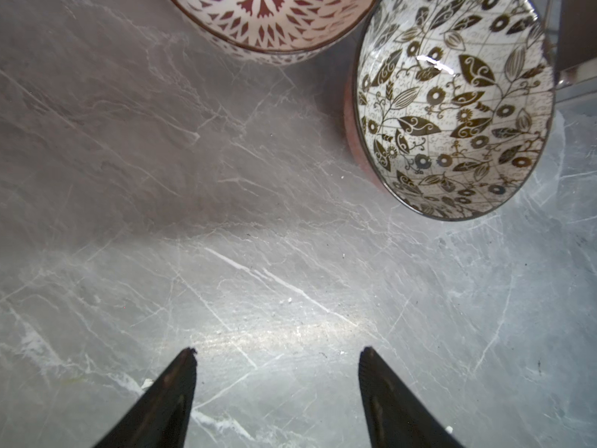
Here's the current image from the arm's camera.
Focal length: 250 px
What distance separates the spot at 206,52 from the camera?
That's 146 millimetres.
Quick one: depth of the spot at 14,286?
About 131 millimetres from the camera.
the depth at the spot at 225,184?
About 157 millimetres from the camera.
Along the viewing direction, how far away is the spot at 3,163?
The camera is 124 millimetres from the spot at 3,163.
